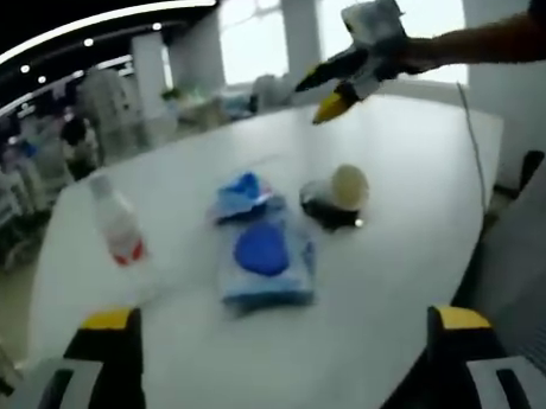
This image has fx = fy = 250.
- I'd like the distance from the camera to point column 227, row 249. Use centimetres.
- 36.2 centimetres
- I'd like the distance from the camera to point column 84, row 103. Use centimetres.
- 184.0 centimetres
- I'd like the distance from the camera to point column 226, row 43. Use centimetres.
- 402.7 centimetres
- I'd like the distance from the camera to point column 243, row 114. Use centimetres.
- 287.4 centimetres
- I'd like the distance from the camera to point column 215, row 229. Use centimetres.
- 43.2 centimetres
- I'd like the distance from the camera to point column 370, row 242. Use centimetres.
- 34.9 centimetres
